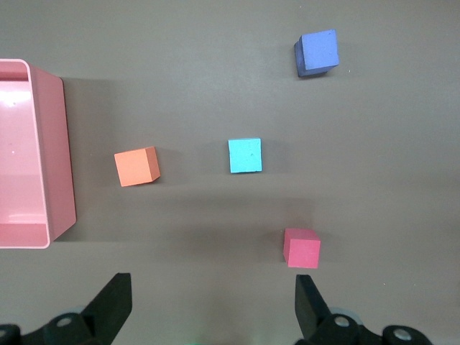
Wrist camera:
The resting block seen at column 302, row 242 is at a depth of 53.0 cm.
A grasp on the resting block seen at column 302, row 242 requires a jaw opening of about 6.7 cm.
